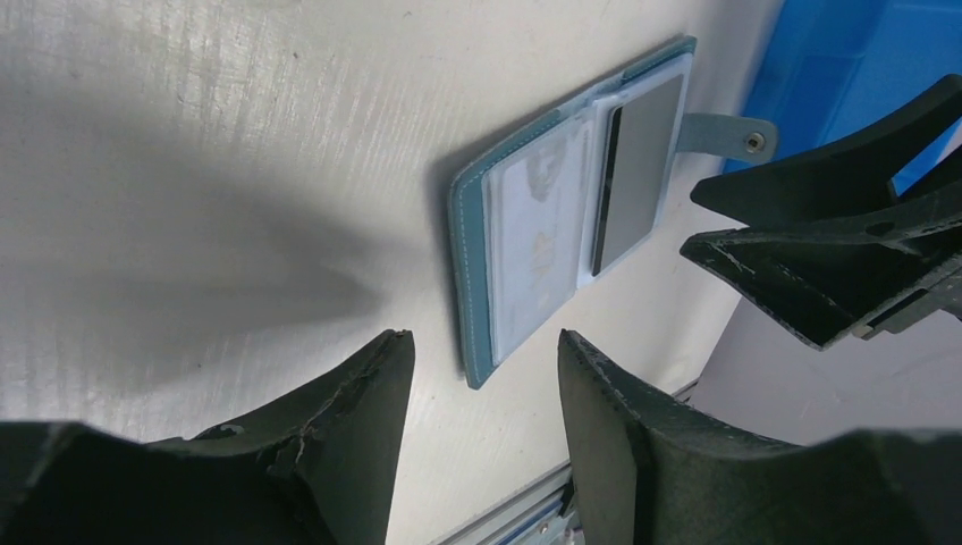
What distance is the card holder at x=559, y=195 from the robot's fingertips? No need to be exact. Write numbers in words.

Sixty-nine millimetres.

